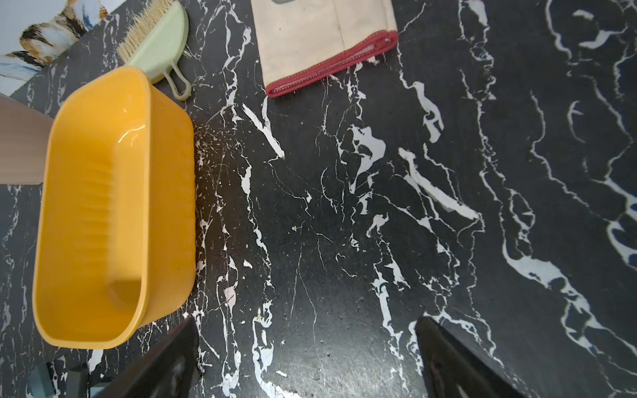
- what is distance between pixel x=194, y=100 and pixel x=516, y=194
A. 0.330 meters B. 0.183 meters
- A. 0.330 meters
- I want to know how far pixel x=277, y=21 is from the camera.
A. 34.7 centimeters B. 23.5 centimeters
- B. 23.5 centimeters
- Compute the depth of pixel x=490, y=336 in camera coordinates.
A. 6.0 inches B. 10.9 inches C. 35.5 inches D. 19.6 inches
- A. 6.0 inches
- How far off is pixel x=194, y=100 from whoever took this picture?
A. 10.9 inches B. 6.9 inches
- A. 10.9 inches
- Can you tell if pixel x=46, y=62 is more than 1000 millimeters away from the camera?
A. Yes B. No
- B. No
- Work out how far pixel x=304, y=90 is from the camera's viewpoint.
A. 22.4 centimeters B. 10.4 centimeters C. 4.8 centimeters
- A. 22.4 centimeters
